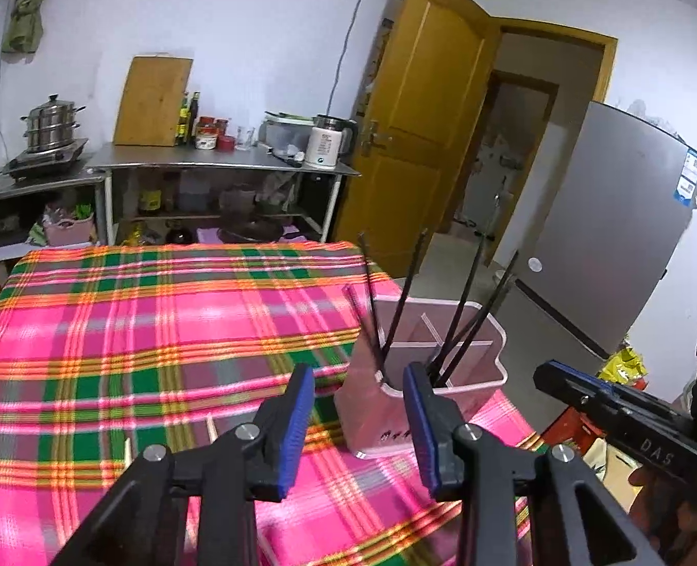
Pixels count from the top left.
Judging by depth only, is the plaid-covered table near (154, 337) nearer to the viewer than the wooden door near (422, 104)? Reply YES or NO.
YES
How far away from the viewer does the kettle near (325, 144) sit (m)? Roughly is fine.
1.27
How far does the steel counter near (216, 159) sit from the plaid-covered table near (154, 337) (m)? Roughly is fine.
1.00
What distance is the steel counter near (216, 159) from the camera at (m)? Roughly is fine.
1.12
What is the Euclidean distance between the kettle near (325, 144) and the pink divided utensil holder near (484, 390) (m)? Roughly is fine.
1.23
